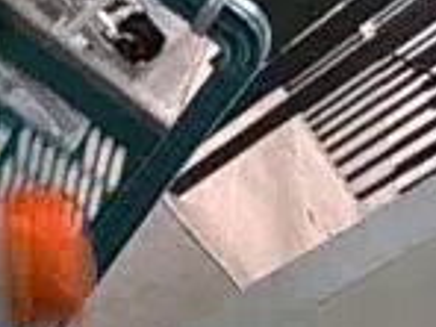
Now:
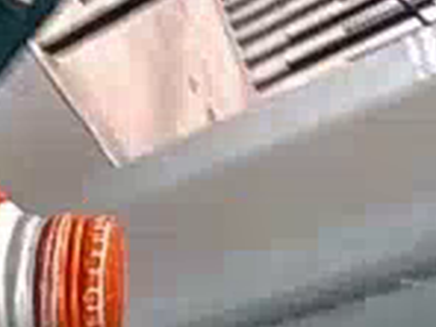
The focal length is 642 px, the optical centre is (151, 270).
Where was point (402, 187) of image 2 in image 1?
out of view
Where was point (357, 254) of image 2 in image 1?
out of view
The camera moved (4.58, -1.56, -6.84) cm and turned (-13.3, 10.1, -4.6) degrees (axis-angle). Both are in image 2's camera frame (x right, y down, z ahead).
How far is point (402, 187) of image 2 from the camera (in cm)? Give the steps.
Same point in image 1: out of view, so can't triangulate
Depth ≈ 26.4 cm
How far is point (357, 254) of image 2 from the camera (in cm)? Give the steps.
Same point in image 1: out of view, so can't triangulate
Depth ≈ 29.0 cm
